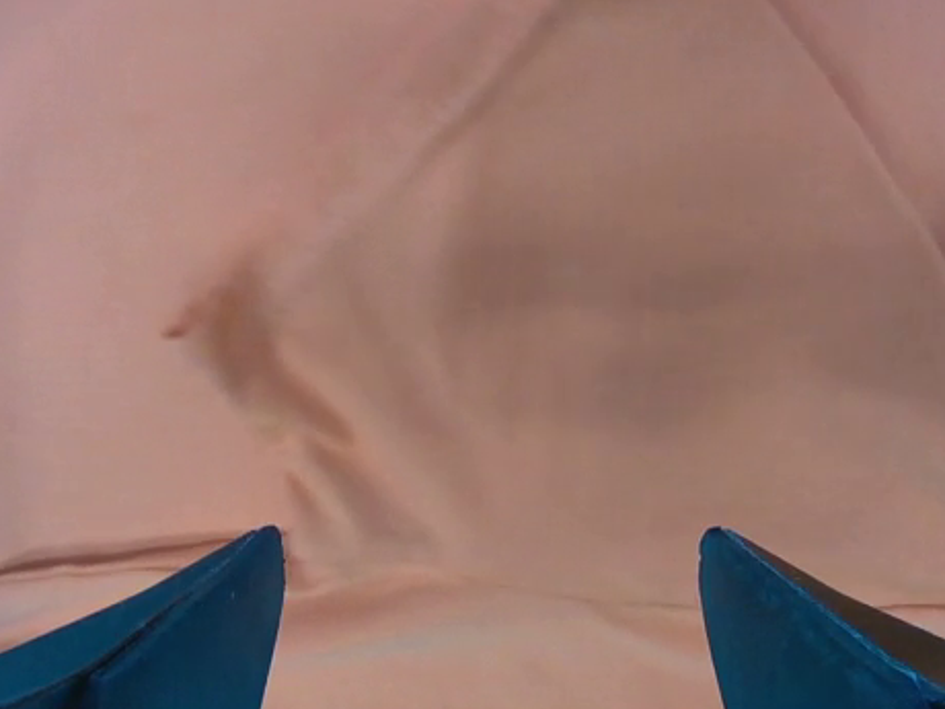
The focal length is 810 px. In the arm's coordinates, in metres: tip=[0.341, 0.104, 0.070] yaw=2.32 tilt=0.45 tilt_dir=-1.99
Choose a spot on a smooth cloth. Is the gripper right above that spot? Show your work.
Smooth cloth: at (420, 255)
Spot straight below the gripper: (540, 408)
Error right in the image ≈ -0.030 m
Error up in the image ≈ 0.039 m
Image right, in the arm's axes = (cos(yaw), sin(yaw)) = (cos(2.32), sin(2.32)) = (-0.681, 0.732)
Image up, in the arm's axes = (-sin(yaw), cos(yaw)) = (-0.732, -0.681)
Move = error right × image right + error up × image up = -0.030 × (-0.681, 0.732) + 0.039 × (-0.732, -0.681) = (-0.008, -0.049) m
Goal = tip + move = (0.341, 0.104) + (-0.008, -0.049) = (0.333, 0.055) m
Length of the move = √((-0.008)² + (-0.049)²) = 0.050 m
Lined up (within 0.02 m)? 0.050 ≥ 0.02, so no
